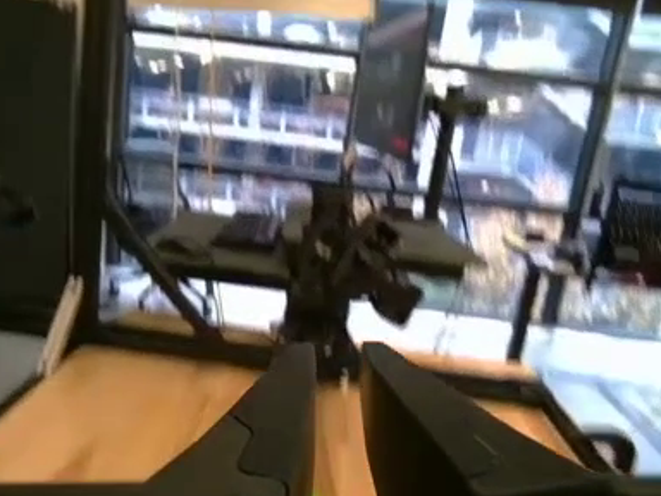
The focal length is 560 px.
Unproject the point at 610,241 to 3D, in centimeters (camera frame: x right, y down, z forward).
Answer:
(114.3, -2.2, 237.4)

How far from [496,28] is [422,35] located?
8.621 ft

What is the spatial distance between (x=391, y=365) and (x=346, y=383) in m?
0.799

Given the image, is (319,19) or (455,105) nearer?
(455,105)

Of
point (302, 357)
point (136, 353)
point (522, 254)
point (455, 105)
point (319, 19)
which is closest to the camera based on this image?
point (302, 357)

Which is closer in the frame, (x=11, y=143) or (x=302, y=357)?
(x=302, y=357)

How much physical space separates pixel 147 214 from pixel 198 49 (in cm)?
111.4

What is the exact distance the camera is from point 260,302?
4.065 ft

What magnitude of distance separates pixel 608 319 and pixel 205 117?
9.636ft

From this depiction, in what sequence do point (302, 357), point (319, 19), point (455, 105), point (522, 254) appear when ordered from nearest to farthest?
point (302, 357) < point (455, 105) < point (522, 254) < point (319, 19)

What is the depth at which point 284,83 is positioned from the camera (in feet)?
11.602

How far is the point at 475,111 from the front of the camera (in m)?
1.515

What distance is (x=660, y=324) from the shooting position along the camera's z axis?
376.7 centimetres

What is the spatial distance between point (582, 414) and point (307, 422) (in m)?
3.335

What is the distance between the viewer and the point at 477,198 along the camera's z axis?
12.457 ft

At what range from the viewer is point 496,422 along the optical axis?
0.072m

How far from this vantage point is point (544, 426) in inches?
32.49

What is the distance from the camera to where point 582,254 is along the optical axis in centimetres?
260.4

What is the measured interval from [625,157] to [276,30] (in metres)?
2.370

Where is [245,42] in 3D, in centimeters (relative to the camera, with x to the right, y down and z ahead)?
(-53.7, -128.2, 349.8)

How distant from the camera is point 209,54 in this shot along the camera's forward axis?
351.2cm

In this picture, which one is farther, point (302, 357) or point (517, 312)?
point (517, 312)

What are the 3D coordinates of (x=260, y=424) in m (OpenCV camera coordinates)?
(-0.009, 0.022, 0.069)
